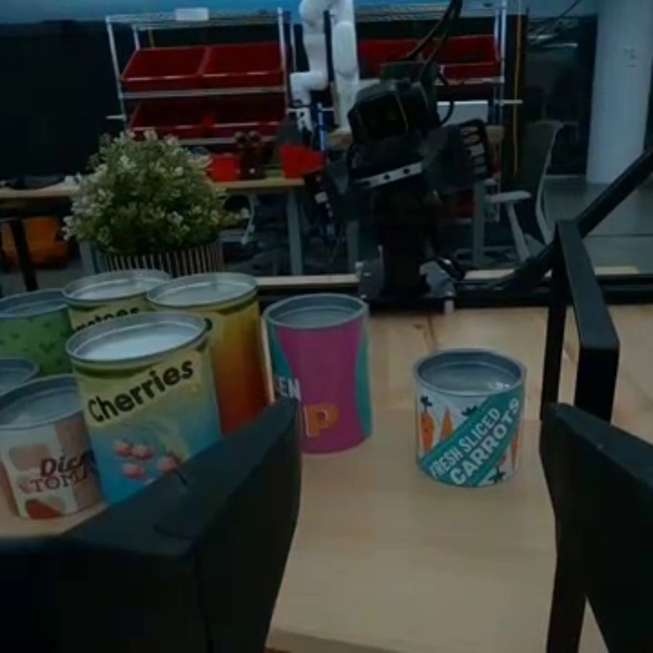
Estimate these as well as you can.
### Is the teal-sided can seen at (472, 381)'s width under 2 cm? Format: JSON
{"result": false}

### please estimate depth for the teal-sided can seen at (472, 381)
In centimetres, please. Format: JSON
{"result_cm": 34.3}

